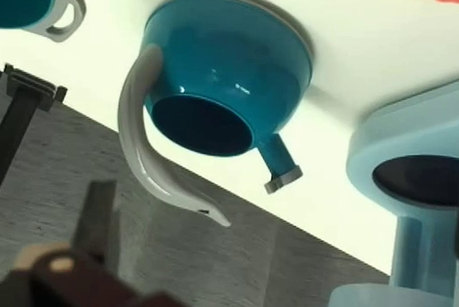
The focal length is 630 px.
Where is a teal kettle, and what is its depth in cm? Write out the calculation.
Position in the image: (217, 80)
Endpoints: (120, 98), (291, 115)
Apparent size = √((291 − 120)² + (115 − 98)²) = 172 px
True size ≈ 11.7 cm
Depth = focal length × true size ÷ apparent size = 630 × 11.7 ÷ 172 = 42.9 cm
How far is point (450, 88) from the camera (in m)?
0.419
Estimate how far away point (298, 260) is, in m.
0.999
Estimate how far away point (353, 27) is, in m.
0.412
